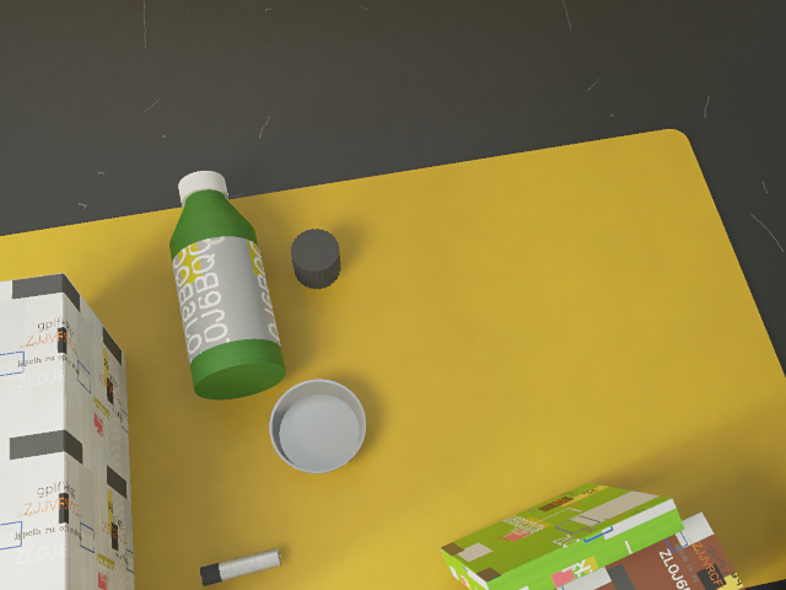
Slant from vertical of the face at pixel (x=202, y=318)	61 degrees
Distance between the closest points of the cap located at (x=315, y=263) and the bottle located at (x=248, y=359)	2 cm
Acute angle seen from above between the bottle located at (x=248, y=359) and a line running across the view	75 degrees
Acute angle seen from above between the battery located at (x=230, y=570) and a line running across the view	14 degrees
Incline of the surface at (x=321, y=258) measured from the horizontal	0 degrees
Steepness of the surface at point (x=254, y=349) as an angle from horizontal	29 degrees
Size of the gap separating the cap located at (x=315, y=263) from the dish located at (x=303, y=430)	7 cm
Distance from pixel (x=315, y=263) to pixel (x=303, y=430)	10 cm
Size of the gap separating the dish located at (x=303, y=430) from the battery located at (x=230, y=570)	4 cm
